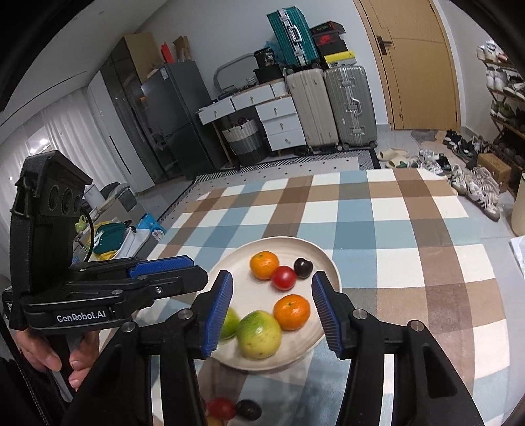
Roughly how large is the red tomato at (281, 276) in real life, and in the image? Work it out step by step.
Actual size ~ 3.1 cm
Opposite edges: (273, 271), (294, 285)
Size in pixels = sqrt((294 - 273)**2 + (285 - 271)**2) = 25 px
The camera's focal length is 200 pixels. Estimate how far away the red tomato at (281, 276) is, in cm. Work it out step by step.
Distance = focal length * actual size / size in pixels = 200 * 3.1 / 25 = 24.8 cm
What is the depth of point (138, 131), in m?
2.09
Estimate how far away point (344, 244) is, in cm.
29.0
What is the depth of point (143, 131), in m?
2.08
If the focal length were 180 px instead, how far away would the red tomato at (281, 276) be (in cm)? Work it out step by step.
Distance = focal length * actual size / size in pixels = 180 * 3.1 / 25 = 22.3 cm
